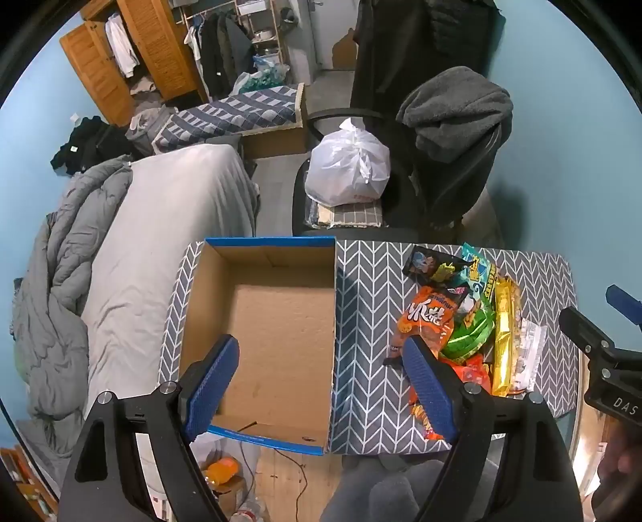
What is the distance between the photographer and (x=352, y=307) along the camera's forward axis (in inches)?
16.56

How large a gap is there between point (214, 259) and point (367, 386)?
0.338 meters

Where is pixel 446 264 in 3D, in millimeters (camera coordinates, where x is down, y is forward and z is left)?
(-10, 351, -199)

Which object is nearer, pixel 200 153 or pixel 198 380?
pixel 198 380

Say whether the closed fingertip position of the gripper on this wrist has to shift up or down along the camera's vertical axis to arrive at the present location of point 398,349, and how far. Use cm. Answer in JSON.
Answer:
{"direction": "down", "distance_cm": 8.4}

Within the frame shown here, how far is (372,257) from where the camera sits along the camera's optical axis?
45.4 cm

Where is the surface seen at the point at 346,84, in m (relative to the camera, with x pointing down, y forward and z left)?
(-1.890, 1.978, -0.268)

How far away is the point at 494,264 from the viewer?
0.418 meters

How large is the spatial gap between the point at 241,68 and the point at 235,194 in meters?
1.262

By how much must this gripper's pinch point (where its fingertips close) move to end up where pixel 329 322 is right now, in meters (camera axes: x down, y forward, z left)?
(0.053, 0.282, -0.016)

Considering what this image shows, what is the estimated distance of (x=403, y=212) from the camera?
73.7 cm

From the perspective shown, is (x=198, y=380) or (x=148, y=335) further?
(x=148, y=335)

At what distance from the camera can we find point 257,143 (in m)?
1.436

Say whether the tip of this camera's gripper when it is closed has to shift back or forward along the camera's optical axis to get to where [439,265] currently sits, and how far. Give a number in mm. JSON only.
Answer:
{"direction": "forward", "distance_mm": 225}

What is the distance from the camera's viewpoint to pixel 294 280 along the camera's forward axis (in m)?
0.447

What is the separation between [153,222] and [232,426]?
3.062 ft

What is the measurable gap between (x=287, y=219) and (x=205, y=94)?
153.9 centimetres

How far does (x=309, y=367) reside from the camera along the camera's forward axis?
38.6 cm

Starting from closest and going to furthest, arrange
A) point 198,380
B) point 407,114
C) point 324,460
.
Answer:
1. point 198,380
2. point 407,114
3. point 324,460

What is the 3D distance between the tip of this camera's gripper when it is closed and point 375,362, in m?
0.291

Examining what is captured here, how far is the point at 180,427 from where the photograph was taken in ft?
0.198

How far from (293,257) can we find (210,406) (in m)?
0.340

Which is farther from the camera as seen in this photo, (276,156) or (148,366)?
(276,156)

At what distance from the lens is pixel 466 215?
3.323 feet

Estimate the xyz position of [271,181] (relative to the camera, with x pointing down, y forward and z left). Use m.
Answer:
(-0.567, 1.480, 0.307)

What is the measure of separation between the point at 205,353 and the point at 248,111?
148.6 cm

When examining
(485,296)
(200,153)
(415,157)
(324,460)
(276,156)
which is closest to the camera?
(485,296)
